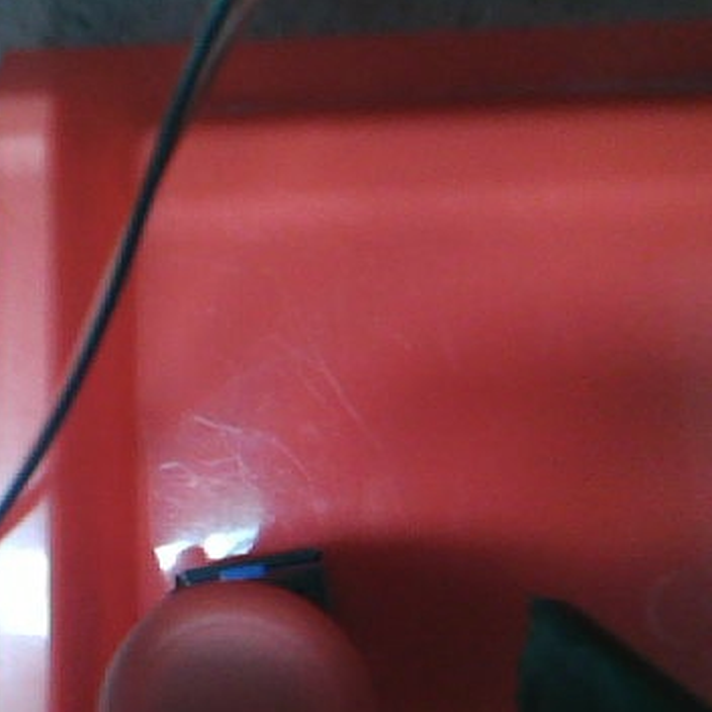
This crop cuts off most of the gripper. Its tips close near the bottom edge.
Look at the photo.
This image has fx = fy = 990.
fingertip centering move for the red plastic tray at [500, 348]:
0.052 metres right, 0.011 metres up
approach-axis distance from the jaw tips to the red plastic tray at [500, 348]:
0.104 metres
